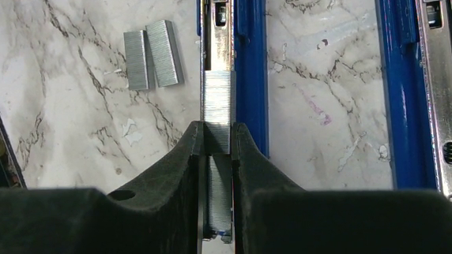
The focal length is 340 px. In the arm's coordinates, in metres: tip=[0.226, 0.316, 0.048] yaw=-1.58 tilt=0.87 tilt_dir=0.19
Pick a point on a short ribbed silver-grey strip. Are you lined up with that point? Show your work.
Short ribbed silver-grey strip: pixel (137, 54)
Spot straight below the gripper: (240, 119)
Offset right in the picture ≈ -0.056 m
Offset up in the picture ≈ 0.036 m
Picture right, in the arm's axes = (cos(yaw), sin(yaw)) = (cos(-1.58), sin(-1.58)) = (-0.009, -1.000)
Picture up, in the arm's axes = (-sin(yaw), cos(yaw)) = (1.000, -0.009)
Move = offset right · picture right + offset up · picture up = -0.056 · (-0.009, -1.000) + 0.036 · (1.000, -0.009) = (0.037, 0.056) m
Goal = tip + move = (0.226, 0.316) + (0.037, 0.056) = (0.263, 0.372) m
Distance to move = √(0.037² + 0.056²) = 0.067 m
Lined up (within 0.02 m)? 0.067 ≥ 0.02, so no
